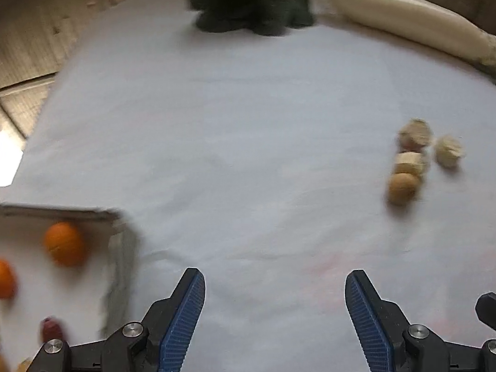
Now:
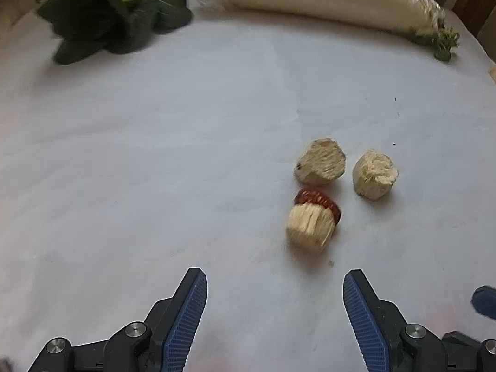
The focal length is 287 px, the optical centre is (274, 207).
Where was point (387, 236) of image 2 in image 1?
[455, 192]
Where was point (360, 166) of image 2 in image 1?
[440, 142]
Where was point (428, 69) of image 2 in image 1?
[490, 92]
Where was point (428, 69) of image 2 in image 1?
[489, 92]
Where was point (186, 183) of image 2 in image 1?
[325, 129]
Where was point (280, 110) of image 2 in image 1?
[387, 99]
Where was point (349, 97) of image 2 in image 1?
[432, 100]
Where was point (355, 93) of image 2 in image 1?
[436, 98]
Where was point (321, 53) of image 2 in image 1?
[412, 66]
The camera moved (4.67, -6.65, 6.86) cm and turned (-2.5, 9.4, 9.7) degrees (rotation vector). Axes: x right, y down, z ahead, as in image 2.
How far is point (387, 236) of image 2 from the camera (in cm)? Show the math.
In image 1: (455, 192)
Lens distortion: too large to triangulate
Depth by eye ≈ 17.6 cm
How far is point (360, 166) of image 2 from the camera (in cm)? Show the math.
In image 1: (440, 142)
Lens distortion: too large to triangulate
Depth by eye ≈ 18.0 cm
